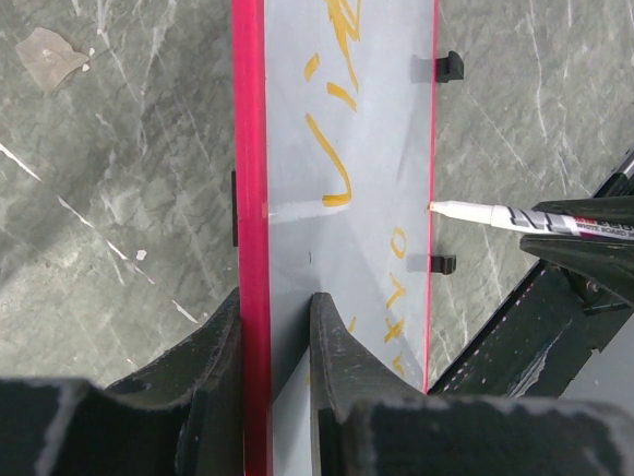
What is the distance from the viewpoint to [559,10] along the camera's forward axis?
1.378ft

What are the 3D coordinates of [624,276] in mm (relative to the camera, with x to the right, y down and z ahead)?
(129, 16, 200)

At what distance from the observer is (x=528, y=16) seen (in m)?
0.409

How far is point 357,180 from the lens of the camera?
0.185 meters

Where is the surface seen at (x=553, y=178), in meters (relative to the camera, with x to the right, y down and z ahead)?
(0.218, -0.055, 0.438)

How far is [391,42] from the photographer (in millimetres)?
226

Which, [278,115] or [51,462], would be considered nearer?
[51,462]

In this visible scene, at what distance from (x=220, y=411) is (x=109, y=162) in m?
0.264

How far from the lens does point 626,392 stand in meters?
0.504

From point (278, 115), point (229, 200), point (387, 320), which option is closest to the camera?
point (278, 115)

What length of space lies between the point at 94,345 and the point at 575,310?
429mm

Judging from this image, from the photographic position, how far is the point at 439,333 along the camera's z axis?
16.08 inches

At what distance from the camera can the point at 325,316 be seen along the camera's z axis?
11.6cm

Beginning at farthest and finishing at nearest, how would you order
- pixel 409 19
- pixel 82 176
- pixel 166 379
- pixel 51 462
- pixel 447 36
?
pixel 447 36 → pixel 82 176 → pixel 409 19 → pixel 166 379 → pixel 51 462

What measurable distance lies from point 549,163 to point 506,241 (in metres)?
0.084

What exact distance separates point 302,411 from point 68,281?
22.0 cm

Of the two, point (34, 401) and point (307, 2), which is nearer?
point (34, 401)

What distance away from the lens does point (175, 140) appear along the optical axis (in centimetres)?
30.9

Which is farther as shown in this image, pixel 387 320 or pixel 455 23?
pixel 455 23

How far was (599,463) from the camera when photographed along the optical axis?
32mm

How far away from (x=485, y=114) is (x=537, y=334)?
0.211 meters

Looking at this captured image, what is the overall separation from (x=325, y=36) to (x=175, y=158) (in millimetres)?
191

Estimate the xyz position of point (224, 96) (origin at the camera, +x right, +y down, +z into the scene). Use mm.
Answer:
(-63, -96, 318)
